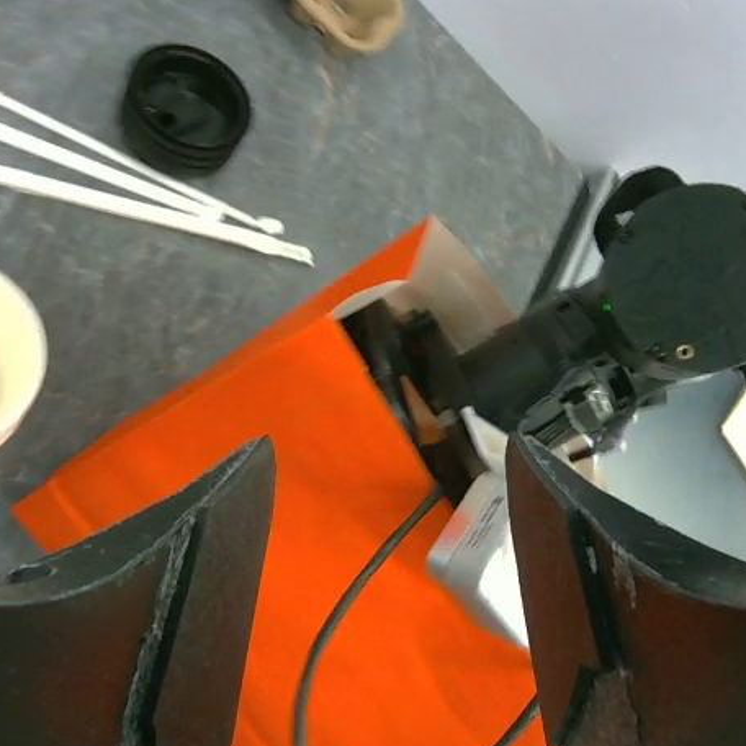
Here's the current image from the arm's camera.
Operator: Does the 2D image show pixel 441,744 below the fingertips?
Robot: yes
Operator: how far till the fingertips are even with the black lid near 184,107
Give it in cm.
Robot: about 37.3 centimetres
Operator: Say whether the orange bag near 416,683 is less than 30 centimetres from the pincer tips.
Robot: yes
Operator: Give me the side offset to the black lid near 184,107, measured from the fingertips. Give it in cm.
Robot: left by 15.6 centimetres
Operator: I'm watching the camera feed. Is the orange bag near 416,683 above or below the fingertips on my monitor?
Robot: below
